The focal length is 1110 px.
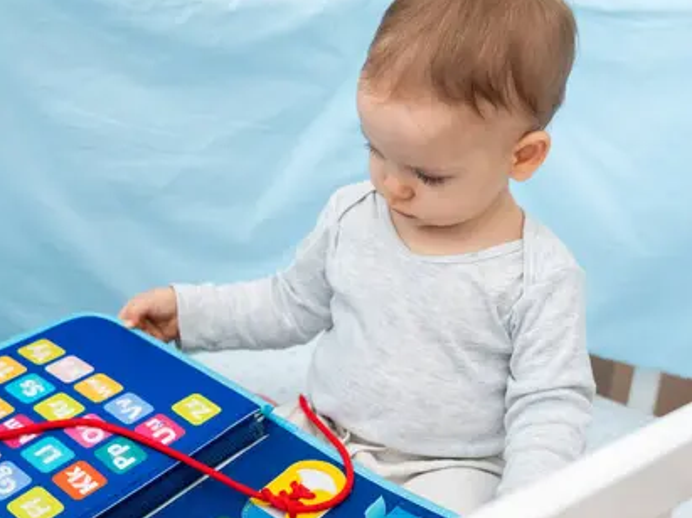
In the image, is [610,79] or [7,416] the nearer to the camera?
[7,416]

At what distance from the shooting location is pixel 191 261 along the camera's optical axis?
1.08 metres

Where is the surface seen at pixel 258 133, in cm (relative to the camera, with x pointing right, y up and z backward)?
(-9, 12, -108)

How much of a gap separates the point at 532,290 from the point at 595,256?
0.31 m

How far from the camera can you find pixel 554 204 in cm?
108

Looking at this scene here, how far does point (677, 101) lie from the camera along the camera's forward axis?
1.02 m

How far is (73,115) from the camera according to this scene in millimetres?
964

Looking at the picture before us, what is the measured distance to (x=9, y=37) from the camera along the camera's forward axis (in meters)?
0.91

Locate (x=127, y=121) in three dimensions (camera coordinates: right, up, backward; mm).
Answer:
(-197, 123, -996)

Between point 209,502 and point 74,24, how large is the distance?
429mm

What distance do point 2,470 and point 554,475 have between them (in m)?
0.46

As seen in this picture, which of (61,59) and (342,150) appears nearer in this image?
(61,59)

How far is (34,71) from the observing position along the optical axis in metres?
0.93

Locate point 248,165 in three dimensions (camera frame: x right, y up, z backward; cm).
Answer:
(-10, 9, -108)

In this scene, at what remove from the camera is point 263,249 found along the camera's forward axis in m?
1.12

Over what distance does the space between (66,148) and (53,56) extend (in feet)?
0.27

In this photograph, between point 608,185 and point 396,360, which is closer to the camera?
point 396,360

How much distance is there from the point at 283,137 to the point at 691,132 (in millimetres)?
381

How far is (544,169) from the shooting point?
3.54 ft

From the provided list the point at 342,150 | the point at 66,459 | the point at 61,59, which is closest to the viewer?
the point at 66,459

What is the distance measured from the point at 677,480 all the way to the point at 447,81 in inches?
12.8

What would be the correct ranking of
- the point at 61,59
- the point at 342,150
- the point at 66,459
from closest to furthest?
the point at 66,459 < the point at 61,59 < the point at 342,150

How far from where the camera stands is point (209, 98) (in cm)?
104
